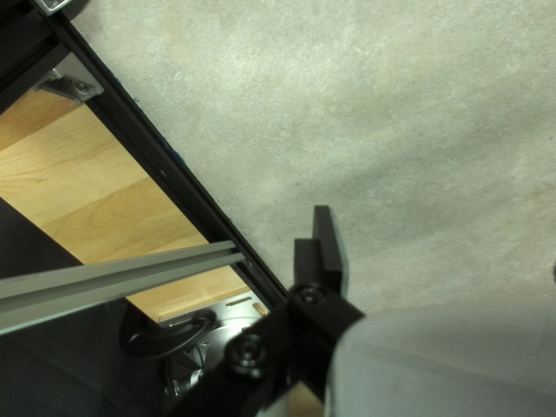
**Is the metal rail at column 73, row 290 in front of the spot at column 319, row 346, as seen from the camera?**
No

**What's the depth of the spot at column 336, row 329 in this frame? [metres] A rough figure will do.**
0.09 metres

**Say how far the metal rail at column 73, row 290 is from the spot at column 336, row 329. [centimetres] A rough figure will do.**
14 centimetres

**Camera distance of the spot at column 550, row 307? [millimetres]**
82 millimetres

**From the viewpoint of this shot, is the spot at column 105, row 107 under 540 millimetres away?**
Yes

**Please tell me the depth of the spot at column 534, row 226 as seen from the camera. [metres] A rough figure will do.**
0.37 metres

